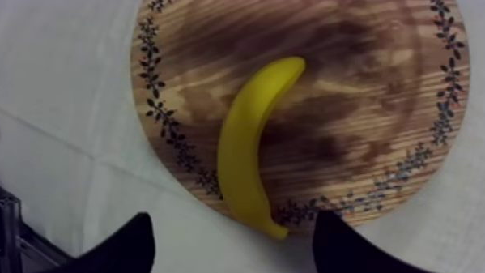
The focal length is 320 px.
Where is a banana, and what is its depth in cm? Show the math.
Pixel: (248, 146)
Opposite edges: (249, 225), (266, 66)
Size in pixels = √((266 − 249)² + (225 − 66)²) = 160 px
Real size ≈ 12.8 cm
Depth = focal length × real size / size in pixels = 320 × 12.8 / 160 = 25.6 cm
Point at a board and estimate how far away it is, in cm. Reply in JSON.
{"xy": [371, 106], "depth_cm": 24.7}
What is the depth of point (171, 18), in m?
0.26
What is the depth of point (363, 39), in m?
0.24
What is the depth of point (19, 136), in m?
0.33
